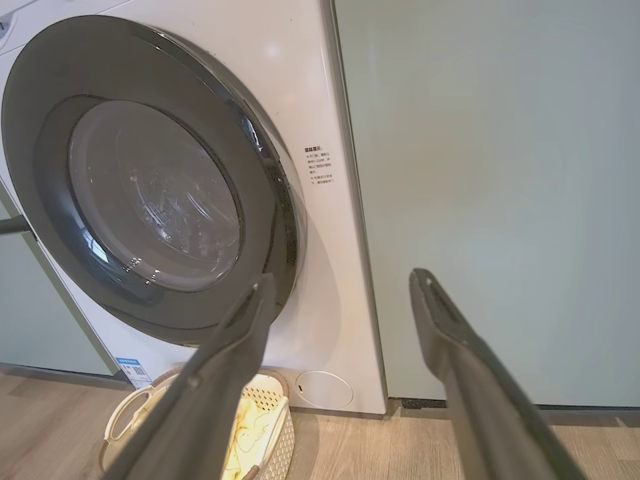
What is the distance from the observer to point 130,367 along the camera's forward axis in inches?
29.44

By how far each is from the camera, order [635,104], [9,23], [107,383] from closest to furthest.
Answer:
[635,104], [9,23], [107,383]

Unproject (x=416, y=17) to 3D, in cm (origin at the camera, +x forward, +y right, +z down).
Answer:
(30.7, 9.4, -21.7)

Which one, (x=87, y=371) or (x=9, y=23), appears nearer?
(x=9, y=23)

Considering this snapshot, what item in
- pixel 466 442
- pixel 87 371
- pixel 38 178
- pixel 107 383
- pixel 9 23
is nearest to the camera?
pixel 466 442

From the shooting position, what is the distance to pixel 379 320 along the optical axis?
1.634 ft

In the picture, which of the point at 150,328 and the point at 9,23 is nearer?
the point at 9,23

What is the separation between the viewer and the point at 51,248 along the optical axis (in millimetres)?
567

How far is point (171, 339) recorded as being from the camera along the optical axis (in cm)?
58.1

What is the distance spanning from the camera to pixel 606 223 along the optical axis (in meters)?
0.352

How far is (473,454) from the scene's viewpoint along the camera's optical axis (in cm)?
6.2

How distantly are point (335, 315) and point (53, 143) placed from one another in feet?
1.601

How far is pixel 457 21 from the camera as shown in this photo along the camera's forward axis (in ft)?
0.984

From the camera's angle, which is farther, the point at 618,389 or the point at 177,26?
the point at 618,389

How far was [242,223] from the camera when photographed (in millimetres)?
447

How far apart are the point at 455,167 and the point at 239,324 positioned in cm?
34.6

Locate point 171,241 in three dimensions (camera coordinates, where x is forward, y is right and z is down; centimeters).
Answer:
(54.8, -24.3, 0.2)

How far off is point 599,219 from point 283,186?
371 mm

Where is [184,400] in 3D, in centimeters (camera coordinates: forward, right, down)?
(6.4, -2.6, 3.1)

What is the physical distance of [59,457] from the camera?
718mm

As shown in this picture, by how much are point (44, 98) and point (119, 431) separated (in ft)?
1.726

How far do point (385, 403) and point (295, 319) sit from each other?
0.784ft

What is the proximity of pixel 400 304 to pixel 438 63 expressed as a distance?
315mm
